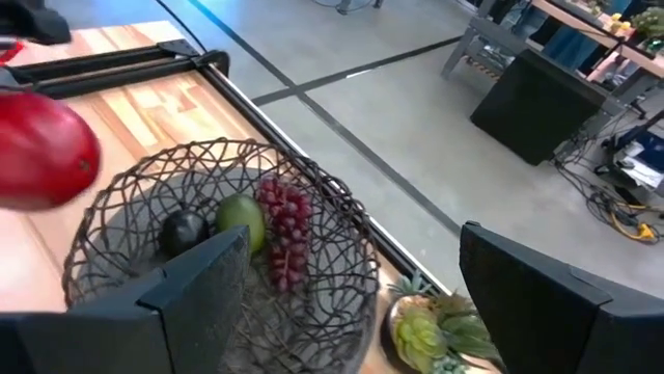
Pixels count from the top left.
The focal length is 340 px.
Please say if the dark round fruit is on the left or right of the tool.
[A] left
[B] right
A
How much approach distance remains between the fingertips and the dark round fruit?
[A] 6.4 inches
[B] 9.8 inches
B
